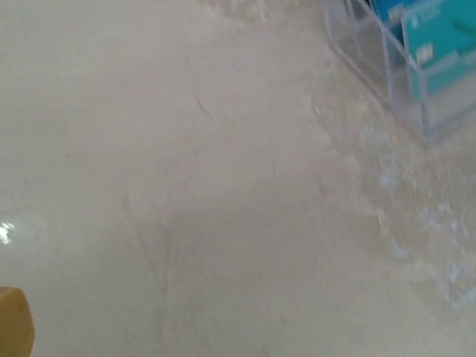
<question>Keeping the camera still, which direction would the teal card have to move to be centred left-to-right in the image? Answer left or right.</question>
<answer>left</answer>
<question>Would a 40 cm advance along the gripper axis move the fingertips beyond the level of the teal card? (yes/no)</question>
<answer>Yes.</answer>
